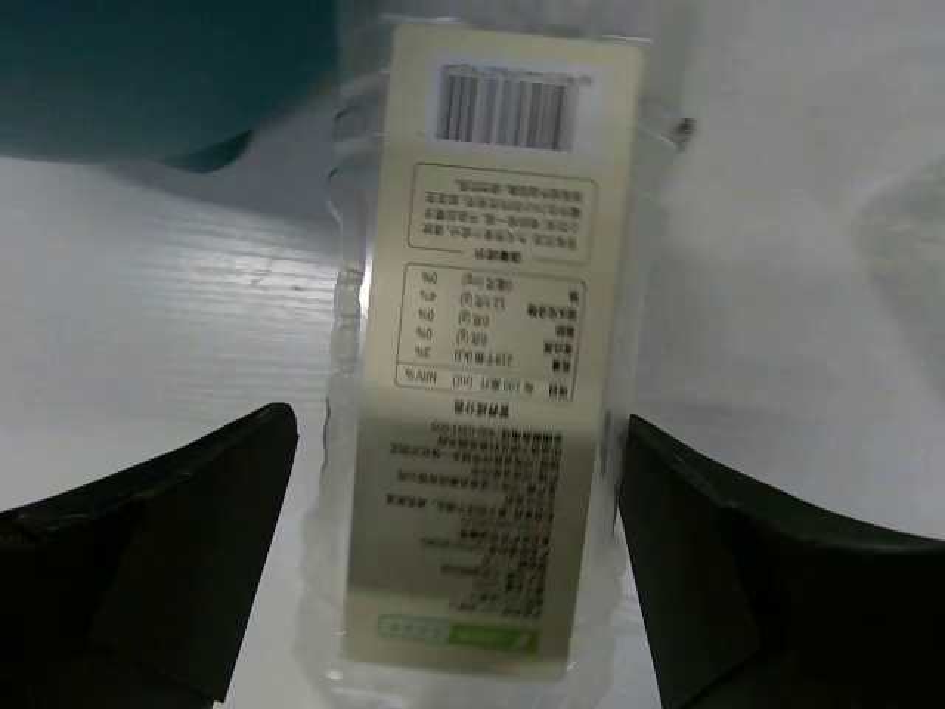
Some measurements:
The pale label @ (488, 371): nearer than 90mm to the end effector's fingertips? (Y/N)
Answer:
Y
